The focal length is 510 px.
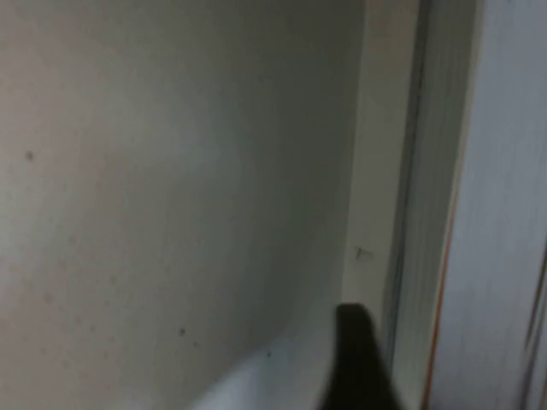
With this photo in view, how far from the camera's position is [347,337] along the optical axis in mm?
96

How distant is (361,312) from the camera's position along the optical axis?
10.6 centimetres
